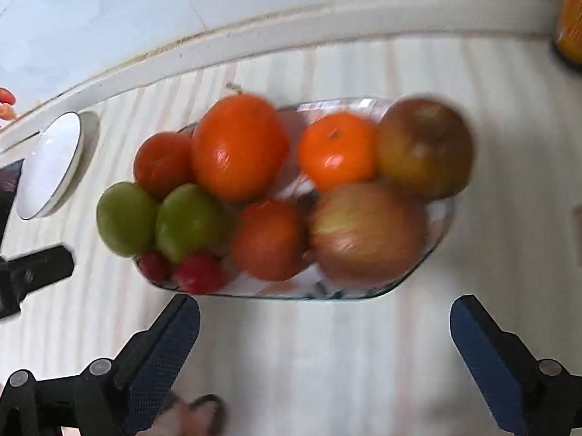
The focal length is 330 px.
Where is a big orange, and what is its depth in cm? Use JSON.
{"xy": [241, 143], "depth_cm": 20.9}
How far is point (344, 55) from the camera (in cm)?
31.5
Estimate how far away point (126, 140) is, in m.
0.35
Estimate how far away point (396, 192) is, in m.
0.19
